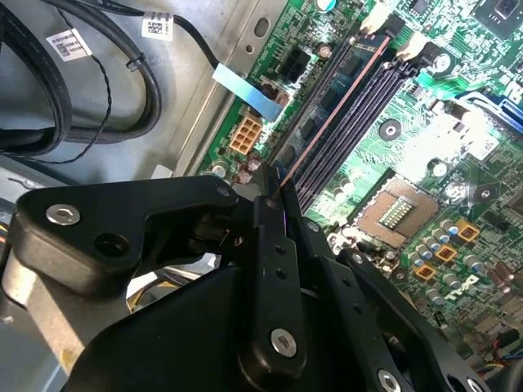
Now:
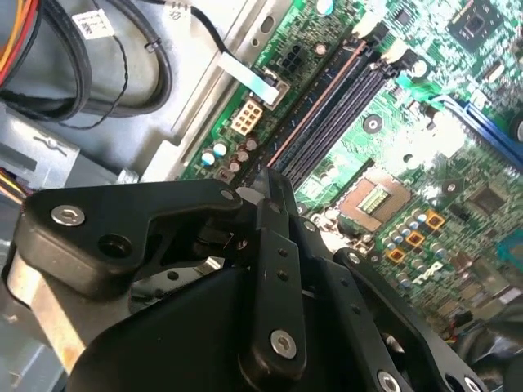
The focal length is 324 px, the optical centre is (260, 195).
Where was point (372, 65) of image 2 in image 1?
[386, 64]
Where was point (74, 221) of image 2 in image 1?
on the gripper
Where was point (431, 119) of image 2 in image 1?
[458, 119]
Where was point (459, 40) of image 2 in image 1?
[489, 25]
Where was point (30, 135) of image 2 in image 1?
[5, 177]
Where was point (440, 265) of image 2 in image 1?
[476, 278]
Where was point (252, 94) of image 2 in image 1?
[250, 108]
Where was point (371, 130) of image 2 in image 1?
[389, 137]
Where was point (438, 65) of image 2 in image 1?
[464, 57]
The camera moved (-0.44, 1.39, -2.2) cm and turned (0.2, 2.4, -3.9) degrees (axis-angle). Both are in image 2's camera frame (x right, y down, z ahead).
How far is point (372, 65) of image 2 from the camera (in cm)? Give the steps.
In image 1: (386, 64)
Lens distortion: small
With the camera's turn undone = (386, 64) rotated by (-0.2, -2.4, 3.9) degrees = (379, 76)
Parallax in y = 76 - 65 = 11 px
Pixels from centre = 76 - 195 = -119 px
Depth = (focal length * move down - pixels from centre * move ahead) / parallax = (324 * 1.39 - (-119) * (-2.2)) / 11 = (450.36 - 261.8) / 11 = 188.56 / 11 = 17.1 cm
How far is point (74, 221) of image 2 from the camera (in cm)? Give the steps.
In image 1: it moves with the camera, so can't triangulate
Estimated depth ≈ 6.8 cm
